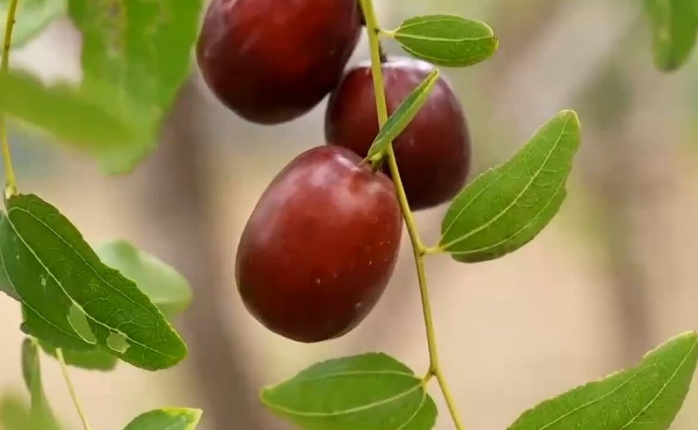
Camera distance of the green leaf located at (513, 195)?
8.2 inches
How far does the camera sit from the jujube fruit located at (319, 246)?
7.9 inches
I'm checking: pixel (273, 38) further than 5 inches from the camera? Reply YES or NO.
YES
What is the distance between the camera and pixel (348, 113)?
8.9 inches
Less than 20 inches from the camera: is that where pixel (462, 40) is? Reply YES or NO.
YES
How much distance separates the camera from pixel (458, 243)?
8.5 inches
